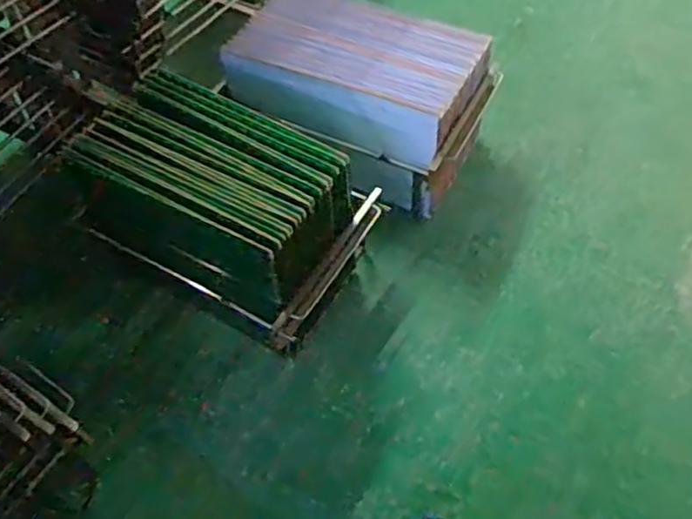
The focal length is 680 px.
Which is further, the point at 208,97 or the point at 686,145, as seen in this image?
the point at 686,145

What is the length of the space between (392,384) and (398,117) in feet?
2.000

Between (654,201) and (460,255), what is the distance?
538 millimetres

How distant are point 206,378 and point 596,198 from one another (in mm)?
1094

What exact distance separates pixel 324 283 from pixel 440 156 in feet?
1.347

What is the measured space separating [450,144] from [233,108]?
51.2cm

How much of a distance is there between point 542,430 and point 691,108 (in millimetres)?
1108

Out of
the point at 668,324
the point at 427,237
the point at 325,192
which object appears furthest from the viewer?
the point at 427,237

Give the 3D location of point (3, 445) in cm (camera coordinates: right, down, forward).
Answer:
(-58.2, 31.5, 114.3)

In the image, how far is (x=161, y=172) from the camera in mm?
1362

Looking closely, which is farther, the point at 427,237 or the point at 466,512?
the point at 427,237

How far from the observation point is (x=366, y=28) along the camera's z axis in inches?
61.30

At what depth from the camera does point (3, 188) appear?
155.8 cm

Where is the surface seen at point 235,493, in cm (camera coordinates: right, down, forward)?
(-23.2, 49.0, 141.8)

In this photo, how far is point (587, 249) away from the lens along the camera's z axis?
1.691 metres

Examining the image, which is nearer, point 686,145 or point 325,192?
point 325,192

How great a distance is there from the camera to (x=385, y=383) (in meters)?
1.512

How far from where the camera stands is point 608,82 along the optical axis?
6.618ft

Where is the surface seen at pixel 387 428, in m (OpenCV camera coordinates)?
(0.089, 0.361, 1.446)

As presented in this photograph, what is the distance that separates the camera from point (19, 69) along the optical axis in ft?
4.832

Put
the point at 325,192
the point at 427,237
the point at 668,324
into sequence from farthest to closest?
the point at 427,237
the point at 668,324
the point at 325,192

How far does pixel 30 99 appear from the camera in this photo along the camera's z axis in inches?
60.59

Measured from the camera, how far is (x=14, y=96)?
58.75 inches
